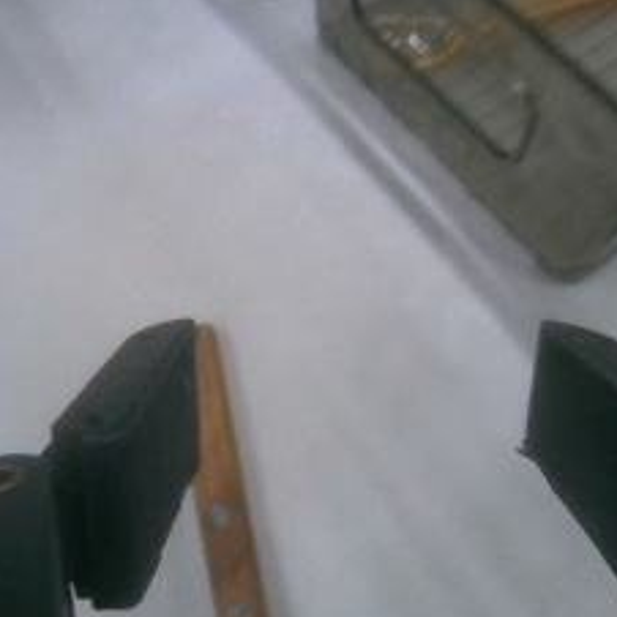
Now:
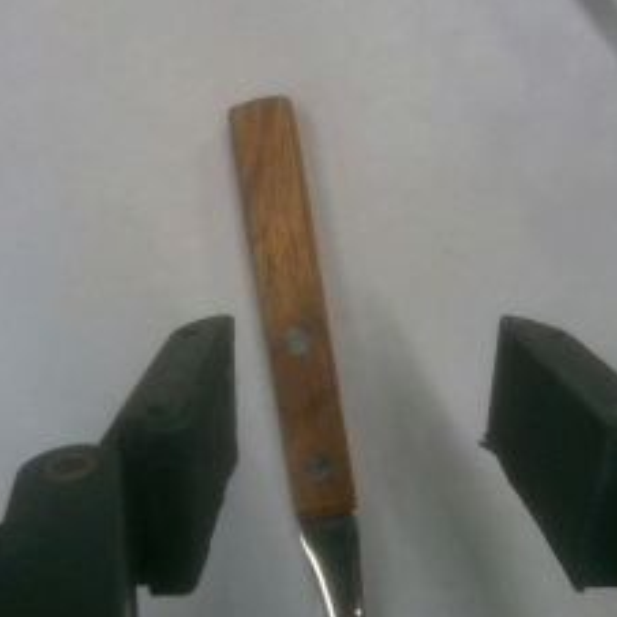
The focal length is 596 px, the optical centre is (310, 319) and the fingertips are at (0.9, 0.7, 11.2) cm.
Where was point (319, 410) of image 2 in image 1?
[238, 571]
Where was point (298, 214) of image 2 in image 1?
[218, 414]
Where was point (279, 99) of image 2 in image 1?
[204, 325]
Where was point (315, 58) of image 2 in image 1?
[231, 289]
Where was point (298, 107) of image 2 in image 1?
[219, 328]
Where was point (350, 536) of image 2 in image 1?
out of view
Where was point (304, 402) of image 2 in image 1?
[227, 565]
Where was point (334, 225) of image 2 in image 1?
[250, 417]
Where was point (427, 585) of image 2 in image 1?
out of view
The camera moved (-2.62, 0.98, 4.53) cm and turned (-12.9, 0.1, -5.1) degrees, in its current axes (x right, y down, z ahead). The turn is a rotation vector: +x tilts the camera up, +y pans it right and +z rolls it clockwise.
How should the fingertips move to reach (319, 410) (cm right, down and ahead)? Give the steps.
In image 1: (238, 571)
Lens distortion: small
With the camera's turn undone = (238, 571) rotated by (12.9, -0.1, 5.1) degrees = (227, 418)
Parallax in x = 227 − 319 = -92 px
Pixels from centre = 227 − 310 = -83 px
Depth = (focal length × move right − pixels from centre × move ahead) / parallax = (596 × (-2.62) − (-83) × 4.53) / (-92) = (-1561.52 − (-375.99)) / (-92) = -1185.53 / (-92) = 12.9 cm
Right of the camera = (x − centre x) × depth / focal length = (319 − 310) × 12.9 / 596 = 0.2 cm
Down from the camera = (y − centre y) × depth / focal length = (410 − 319) × 12.9 / 596 = 2.0 cm
Offset = (right, down, depth) − fingertips = (0.2, 2.0, 12.9) − (0.9, 0.7, 11.2) = (-0.7, 1.3, 1.7) cm
Is that point where the fingertips would close? maybe
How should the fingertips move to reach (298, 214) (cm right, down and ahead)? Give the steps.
In image 1: (218, 414)
Lens distortion: small
With the camera's turn undone = (218, 414) rotated by (12.9, -0.1, 5.1) degrees = (216, 271)
Parallax in x = 216 − 298 = -82 px
Pixels from centre = 216 − 310 = -94 px
Depth = (focal length × move right − pixels from centre × move ahead) / parallax = (596 × (-2.62) − (-94) × 4.53) / (-82) = (-1561.52 − (-425.82)) / (-82) = -1135.7 / (-82) = 13.9 cm
Right of the camera = (x − centre x) × depth / focal length = (298 − 310) × 13.9 / 596 = -0.3 cm
Down from the camera = (y − centre y) × depth / focal length = (214 − 319) × 13.9 / 596 = -2.4 cm
Offset = (right, down, depth) − fingertips = (-0.3, -2.4, 13.9) − (0.9, 0.7, 11.2) = (-1.2, -3.1, 2.7) cm
Is that point where the fingertips would close? no
